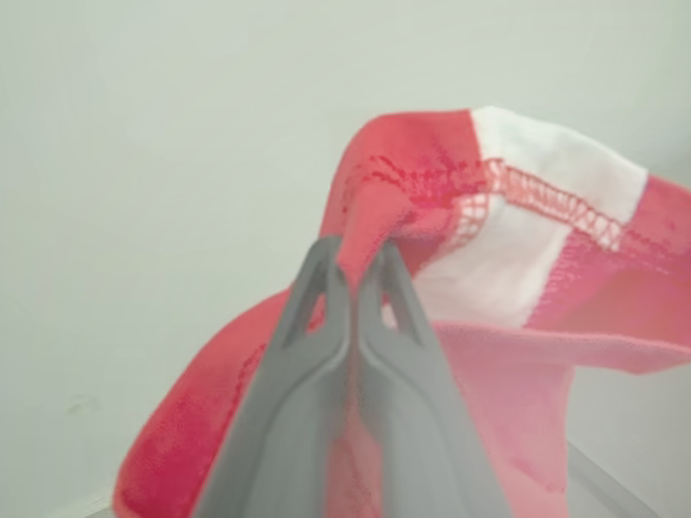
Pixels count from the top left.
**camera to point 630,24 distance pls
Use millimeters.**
761 mm

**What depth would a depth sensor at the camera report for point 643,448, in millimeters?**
529 mm

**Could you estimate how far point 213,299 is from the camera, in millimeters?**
634 mm

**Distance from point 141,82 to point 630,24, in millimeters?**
599 mm

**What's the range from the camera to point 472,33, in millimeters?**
657 mm

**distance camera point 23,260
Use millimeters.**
526 mm

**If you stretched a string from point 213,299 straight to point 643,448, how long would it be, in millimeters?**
413 mm

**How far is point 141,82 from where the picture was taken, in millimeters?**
515 mm

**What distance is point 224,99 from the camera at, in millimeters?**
557 mm

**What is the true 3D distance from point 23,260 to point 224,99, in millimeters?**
224 mm

